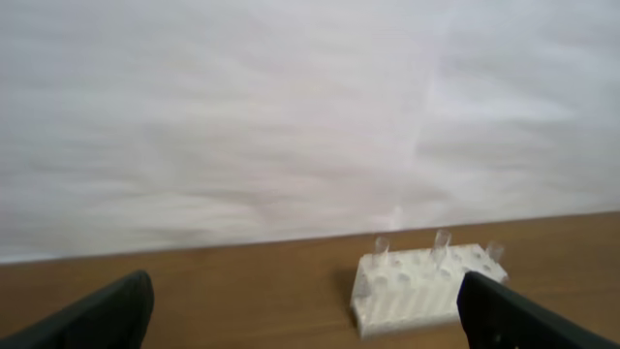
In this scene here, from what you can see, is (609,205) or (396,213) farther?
(609,205)

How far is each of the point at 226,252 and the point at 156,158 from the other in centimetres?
19.2

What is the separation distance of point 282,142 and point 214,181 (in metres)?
0.119

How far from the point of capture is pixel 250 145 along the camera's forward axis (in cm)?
45.0

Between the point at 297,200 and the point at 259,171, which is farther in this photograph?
the point at 297,200

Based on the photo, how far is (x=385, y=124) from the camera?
1.553 ft

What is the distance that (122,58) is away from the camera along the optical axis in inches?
14.44

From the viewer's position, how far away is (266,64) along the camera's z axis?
398mm

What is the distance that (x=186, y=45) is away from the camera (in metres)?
0.372

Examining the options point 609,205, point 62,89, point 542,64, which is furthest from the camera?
point 609,205

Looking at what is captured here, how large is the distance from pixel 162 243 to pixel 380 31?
46.0 centimetres

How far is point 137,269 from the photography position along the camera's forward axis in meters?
0.483

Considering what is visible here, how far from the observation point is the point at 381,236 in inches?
22.82

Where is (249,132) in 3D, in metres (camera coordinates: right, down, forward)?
(-0.077, -0.060, 0.439)

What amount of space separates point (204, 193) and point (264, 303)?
0.185 m

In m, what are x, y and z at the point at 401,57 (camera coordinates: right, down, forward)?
(0.133, -0.161, 0.426)

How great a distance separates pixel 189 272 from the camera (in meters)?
0.481

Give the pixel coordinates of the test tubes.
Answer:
[441,240]
